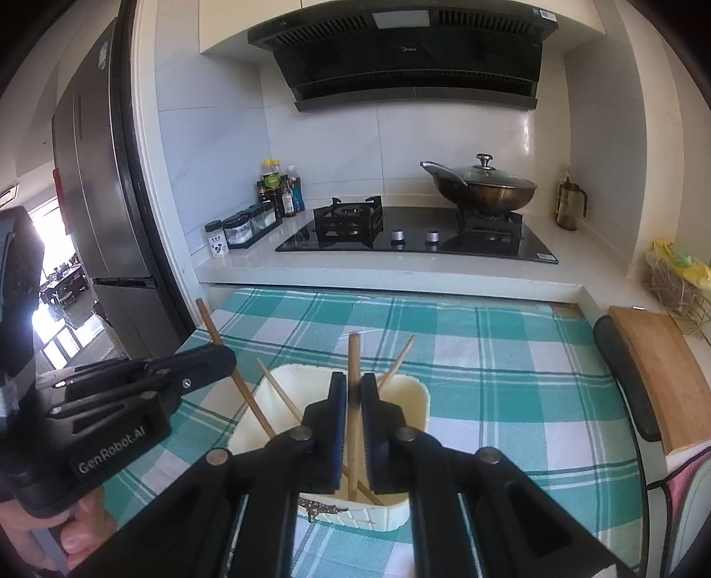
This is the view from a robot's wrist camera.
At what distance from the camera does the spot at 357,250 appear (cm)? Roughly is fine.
67 centimetres
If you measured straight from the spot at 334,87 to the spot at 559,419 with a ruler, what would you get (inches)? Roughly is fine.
43 inches
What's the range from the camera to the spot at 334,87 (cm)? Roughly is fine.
73 centimetres
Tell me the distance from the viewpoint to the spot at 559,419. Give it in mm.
278 millimetres
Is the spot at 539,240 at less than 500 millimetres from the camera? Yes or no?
no
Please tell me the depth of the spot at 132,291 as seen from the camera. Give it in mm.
825 millimetres
